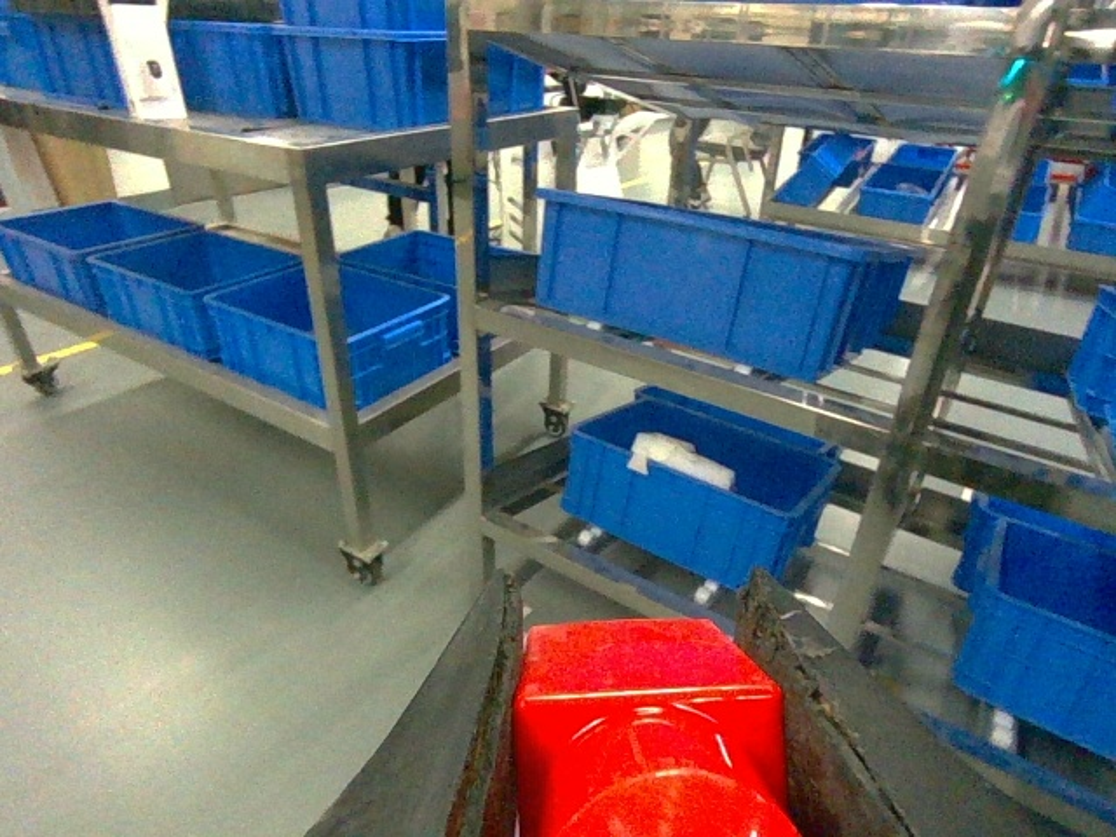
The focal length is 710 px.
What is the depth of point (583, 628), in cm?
8.7
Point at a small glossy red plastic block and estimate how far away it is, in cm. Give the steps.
Location: (647, 724)
Endpoints: (513, 727), (783, 727)
Size in the image = 783 - 513 = 270 px
Actual size ≈ 2.8 cm
Distance = focal length × actual size / size in the image = 710 × 2.8 / 270 = 7.4 cm
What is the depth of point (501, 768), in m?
0.069
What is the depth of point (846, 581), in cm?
89.8
